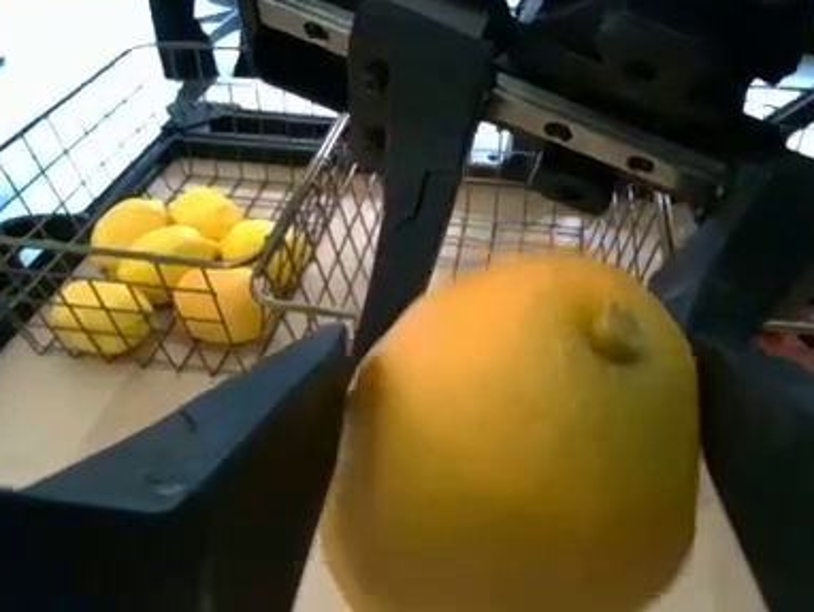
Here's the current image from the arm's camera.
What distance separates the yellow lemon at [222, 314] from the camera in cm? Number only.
45.2
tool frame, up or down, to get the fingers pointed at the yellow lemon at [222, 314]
down
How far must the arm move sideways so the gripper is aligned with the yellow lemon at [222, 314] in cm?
16.8 left
